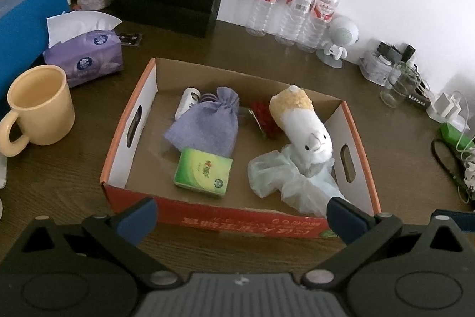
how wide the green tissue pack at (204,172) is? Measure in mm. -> 66 mm
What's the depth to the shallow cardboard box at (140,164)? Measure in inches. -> 13.4 in
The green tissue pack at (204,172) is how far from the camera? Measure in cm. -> 32.7 cm
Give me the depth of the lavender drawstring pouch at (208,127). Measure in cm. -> 37.6 cm
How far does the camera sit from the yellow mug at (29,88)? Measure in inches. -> 11.7 in
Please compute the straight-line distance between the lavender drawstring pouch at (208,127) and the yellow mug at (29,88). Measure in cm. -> 28.8 cm
